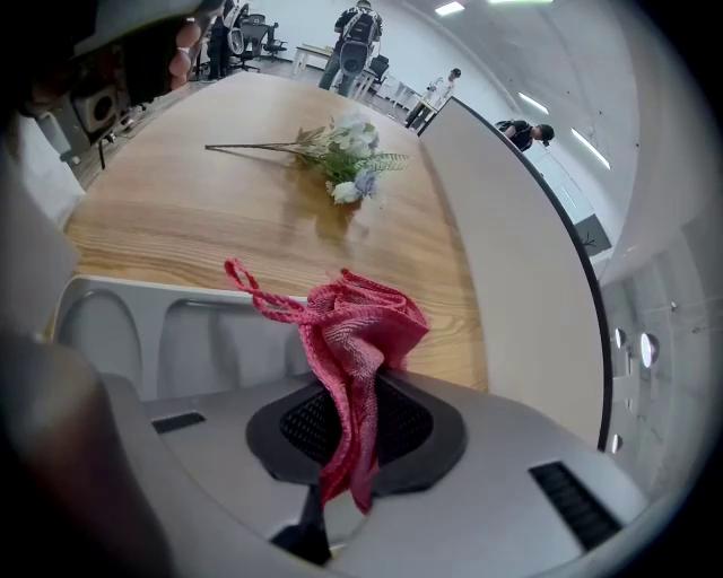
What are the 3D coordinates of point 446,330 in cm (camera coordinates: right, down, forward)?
(15.4, 8.4, 28.6)

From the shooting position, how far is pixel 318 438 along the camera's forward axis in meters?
0.071

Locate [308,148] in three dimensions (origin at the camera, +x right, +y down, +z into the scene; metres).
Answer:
(-0.088, -0.229, 0.237)

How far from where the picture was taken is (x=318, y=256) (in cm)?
22.0

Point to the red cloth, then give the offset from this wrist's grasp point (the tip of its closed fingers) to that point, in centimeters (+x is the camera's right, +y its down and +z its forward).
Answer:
(363, 329), offset (0.8, -2.8, -1.4)

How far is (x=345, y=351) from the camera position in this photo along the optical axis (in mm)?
88

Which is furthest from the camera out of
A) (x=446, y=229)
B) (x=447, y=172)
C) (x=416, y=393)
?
(x=447, y=172)

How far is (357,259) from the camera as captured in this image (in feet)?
0.813

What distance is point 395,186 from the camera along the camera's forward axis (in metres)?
0.364

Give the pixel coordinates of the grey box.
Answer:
(170, 333)

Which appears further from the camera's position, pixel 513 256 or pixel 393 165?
pixel 513 256

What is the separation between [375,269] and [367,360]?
18.0 cm

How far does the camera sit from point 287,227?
21.3 cm

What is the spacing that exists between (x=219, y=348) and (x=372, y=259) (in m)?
0.219

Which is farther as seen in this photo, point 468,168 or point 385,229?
point 468,168

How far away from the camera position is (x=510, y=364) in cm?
27.0

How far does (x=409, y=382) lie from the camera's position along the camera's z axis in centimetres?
8.0

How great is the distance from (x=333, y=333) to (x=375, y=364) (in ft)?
0.096

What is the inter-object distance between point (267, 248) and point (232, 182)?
0.129 metres
